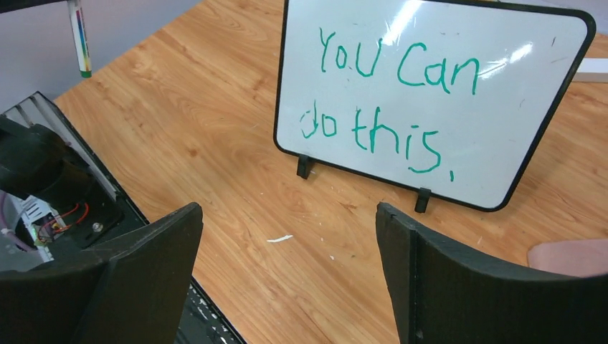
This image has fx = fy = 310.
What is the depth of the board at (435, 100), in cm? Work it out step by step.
Physical span ≈ 29.7 cm
Edges: (278, 85), (554, 112)
Span in pixels = √((554 - 278)² + (112 - 85)²) = 277 px
Depth = focal length × physical span / span in pixels = 310 × 29.7 / 277 = 33.2 cm
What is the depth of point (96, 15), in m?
0.620
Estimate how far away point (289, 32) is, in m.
0.367
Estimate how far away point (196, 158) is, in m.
0.487
